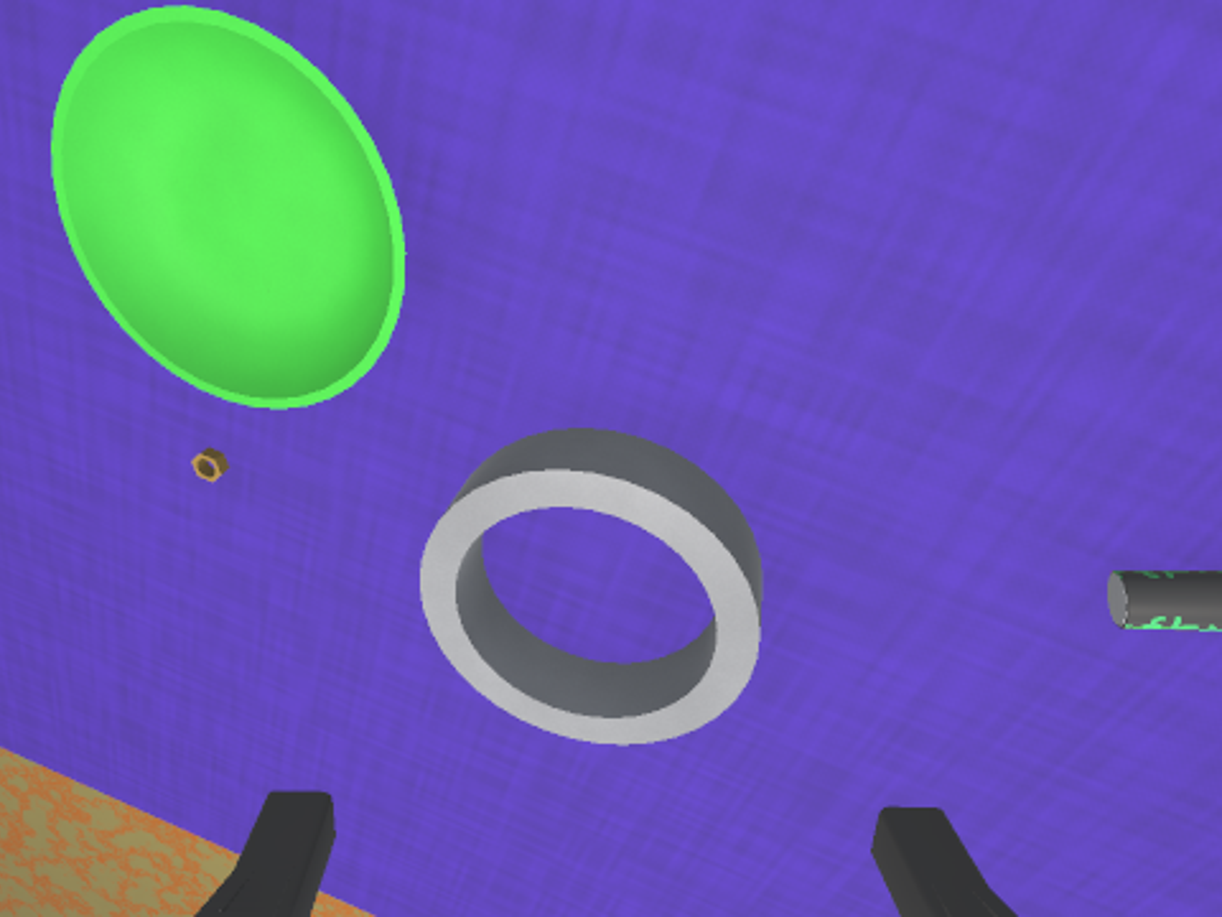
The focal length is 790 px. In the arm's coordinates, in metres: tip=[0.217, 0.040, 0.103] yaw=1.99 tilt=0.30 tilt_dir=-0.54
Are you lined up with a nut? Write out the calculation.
Nut: at (207, 469)
Going straight down, the gripper lands at: (690, 446)
Gap right in the picture: about -0.157 m
Gap up in the picture: about -0.035 m
Picture right, in the arm's axes = (cos(yaw), sin(yaw)) = (cos(1.99), sin(1.99)) = (-0.407, 0.913)
Picture up, in the arm's axes = (-sin(yaw), cos(yaw)) = (-0.913, -0.407)
Move = gap right * picture right + gap up * picture up = -0.157 * (-0.407, 0.913) + (-0.035) * (-0.913, -0.407) = (0.096, -0.129) m
New position = tip + move = (0.217, 0.040) + (0.096, -0.129) = (0.313, -0.089) m
Length of the move = sqrt(0.096^2 + (-0.129)^2) = 0.161 m
Lined up (within 0.02 m)? 0.161 >= 0.02, so no
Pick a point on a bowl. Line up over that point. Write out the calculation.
Bowl: at (227, 207)
Going straight down, the gripper lands at: (690, 446)
Gap right in the picture: about -0.130 m
Gap up in the picture: about 0.054 m
Picture right, in the arm's axes = (cos(yaw), sin(yaw)) = (cos(1.99), sin(1.99)) = (-0.407, 0.913)
Picture up, in the arm's axes = (-sin(yaw), cos(yaw)) = (-0.913, -0.407)
Move = gap right * picture right + gap up * picture up = -0.130 * (-0.407, 0.913) + 0.054 * (-0.913, -0.407) = (0.004, -0.141) m
New position = tip + move = (0.217, 0.040) + (0.004, -0.141) = (0.221, -0.101) m
Length of the move = sqrt(0.004^2 + (-0.141)^2) = 0.141 m
Already lined up (within 0.02 m)? 0.141 >= 0.02, so no
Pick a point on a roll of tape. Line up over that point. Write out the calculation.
Roll of tape: at (556, 673)
Going straight down, the gripper lands at: (690, 446)
Gap right in the picture: about -0.032 m
Gap up in the picture: about -0.085 m
Picture right, in the arm's axes = (cos(yaw), sin(yaw)) = (cos(1.99), sin(1.99)) = (-0.407, 0.913)
Picture up, in the arm's axes = (-sin(yaw), cos(yaw)) = (-0.913, -0.407)
Move = gap right * picture right + gap up * picture up = -0.032 * (-0.407, 0.913) + (-0.085) * (-0.913, -0.407) = (0.091, 0.005) m
New position = tip + move = (0.217, 0.040) + (0.091, 0.005) = (0.308, 0.045) m
Length of the move = sqrt(0.091^2 + 0.005^2) = 0.091 m
Already lined up (within 0.02 m)? 0.091 >= 0.02, so no
